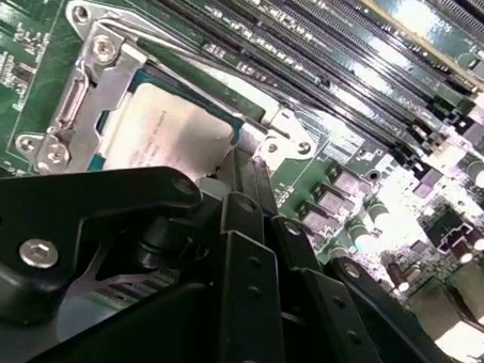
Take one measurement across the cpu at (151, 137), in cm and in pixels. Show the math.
Real size ≈ 4.0 cm
Edges: (118, 121), (212, 168)
Size in pixels = √((212 - 118)² + (168 - 121)²) = 105 px
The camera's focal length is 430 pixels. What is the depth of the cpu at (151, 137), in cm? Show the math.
Depth = focal length × real size / size in pixels = 430 × 4.0 / 105 = 16.4 cm
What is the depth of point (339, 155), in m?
0.169
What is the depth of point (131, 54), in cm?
14.5
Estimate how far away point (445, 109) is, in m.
0.154
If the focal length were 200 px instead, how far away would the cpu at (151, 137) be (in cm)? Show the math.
Depth = focal length × real size / size in pixels = 200 × 4.0 / 105 = 7.6 cm
